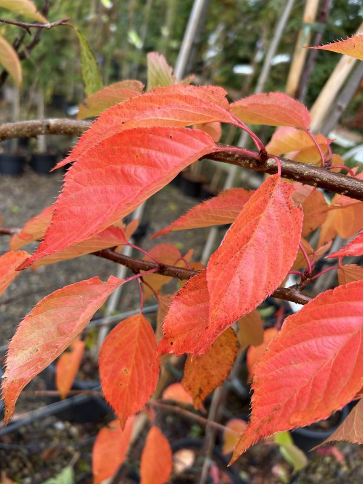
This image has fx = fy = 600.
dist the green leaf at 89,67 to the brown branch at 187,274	188 mm.
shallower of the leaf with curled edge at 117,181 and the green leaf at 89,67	The leaf with curled edge.
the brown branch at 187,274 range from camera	353 mm.
